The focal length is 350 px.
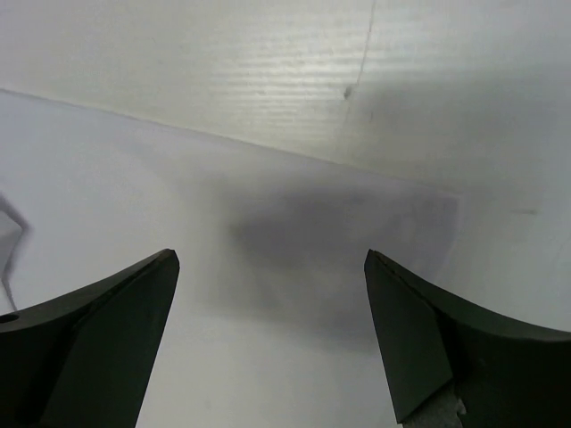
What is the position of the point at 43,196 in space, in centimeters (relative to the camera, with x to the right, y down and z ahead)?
(-15.1, -1.4, 21.5)

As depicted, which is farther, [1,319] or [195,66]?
[195,66]

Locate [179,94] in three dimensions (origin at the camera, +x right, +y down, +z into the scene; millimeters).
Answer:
(-54, -64, 177)

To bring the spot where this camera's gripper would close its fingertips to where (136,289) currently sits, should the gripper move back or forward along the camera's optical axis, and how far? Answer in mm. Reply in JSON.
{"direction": "back", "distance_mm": 42}

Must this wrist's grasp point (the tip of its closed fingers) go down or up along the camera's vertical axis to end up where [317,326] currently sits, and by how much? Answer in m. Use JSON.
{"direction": "down", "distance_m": 0.046}

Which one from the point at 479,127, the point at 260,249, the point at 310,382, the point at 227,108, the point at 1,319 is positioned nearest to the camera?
the point at 1,319

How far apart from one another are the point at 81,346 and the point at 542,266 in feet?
0.621

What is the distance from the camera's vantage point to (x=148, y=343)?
11.8 cm

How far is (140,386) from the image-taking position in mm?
111

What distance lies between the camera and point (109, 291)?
3.69 inches

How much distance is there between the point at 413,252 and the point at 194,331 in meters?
0.142

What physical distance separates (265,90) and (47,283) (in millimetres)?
199

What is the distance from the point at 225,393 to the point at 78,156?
176 millimetres

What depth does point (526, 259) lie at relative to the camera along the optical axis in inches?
6.49

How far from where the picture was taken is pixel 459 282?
0.175m

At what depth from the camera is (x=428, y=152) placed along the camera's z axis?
16.0 centimetres

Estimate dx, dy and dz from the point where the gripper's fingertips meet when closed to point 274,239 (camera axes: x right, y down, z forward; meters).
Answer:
(0.000, -0.006, 0.041)

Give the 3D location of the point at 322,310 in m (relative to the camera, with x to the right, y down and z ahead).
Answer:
(0.021, 0.052, 0.198)

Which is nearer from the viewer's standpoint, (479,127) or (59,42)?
(479,127)

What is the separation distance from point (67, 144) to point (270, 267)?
0.138 metres

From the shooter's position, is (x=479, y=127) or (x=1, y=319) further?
(x=479, y=127)

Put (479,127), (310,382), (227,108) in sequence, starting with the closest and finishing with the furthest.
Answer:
1. (479,127)
2. (227,108)
3. (310,382)

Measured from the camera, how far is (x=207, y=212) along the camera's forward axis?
194 mm

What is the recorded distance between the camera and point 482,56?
0.144 meters

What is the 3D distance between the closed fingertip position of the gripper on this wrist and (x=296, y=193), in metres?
0.044

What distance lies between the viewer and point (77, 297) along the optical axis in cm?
9.0
